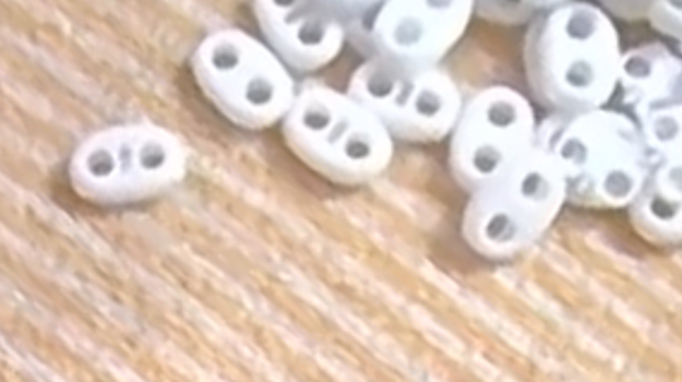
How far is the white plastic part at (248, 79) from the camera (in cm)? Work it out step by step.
Edge pixels: (202, 40), (281, 119)
True size ≈ 2.2 cm
Apparent size = √((281 - 202)² + (119 - 40)²) = 112 px
Focal length ≈ 1750 px
Distance from the camera = focal length × true size / apparent size = 1750 × 2.2 / 112 = 34.4 cm
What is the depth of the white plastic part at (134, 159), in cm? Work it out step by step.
Edge pixels: (66, 165), (187, 165)
True size ≈ 2.4 cm
Apparent size = 187 - 66 = 121 px
Distance from the camera = focal length × true size / apparent size = 1750 × 2.4 / 121 = 34.7 cm
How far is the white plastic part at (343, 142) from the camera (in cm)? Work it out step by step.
Edge pixels: (290, 108), (386, 168)
True size ≈ 2.3 cm
Apparent size = √((386 - 290)² + (168 - 108)²) = 113 px
Distance from the camera = focal length × true size / apparent size = 1750 × 2.3 / 113 = 35.6 cm
